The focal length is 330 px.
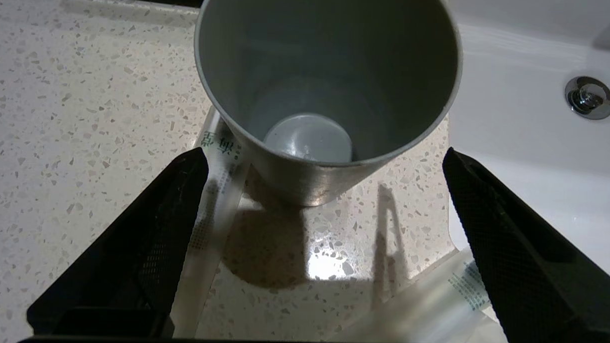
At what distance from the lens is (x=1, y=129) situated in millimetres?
192

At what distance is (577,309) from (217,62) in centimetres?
10.8

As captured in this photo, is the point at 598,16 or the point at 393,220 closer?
the point at 393,220

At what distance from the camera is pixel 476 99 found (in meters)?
0.38

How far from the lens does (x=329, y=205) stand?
189 mm

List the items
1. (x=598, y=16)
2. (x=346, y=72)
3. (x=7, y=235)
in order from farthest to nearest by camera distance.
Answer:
(x=598, y=16)
(x=7, y=235)
(x=346, y=72)

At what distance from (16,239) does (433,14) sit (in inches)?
9.06

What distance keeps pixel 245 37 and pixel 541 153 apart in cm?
38.5

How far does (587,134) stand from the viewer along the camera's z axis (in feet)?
1.25

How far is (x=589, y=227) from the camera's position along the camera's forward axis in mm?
342

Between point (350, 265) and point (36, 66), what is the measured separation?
9.18 inches

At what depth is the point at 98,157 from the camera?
190 millimetres

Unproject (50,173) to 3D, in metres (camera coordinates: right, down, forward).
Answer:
(-0.150, 0.001, 0.186)

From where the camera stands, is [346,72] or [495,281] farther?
[346,72]

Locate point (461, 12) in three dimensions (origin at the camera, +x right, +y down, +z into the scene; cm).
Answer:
(18.2, -18.5, 38.0)

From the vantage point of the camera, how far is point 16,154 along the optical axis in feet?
0.62

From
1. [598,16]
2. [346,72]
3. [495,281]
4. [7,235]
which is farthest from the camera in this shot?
[598,16]

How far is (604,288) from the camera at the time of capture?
66 millimetres

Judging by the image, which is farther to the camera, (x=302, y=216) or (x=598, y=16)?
(x=598, y=16)

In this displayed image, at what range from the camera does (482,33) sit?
1.294 feet

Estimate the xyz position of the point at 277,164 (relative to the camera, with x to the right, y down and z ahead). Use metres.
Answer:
(-0.008, -0.002, 0.092)

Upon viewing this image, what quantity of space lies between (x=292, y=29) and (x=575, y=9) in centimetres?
40.4

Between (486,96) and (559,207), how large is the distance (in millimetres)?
143
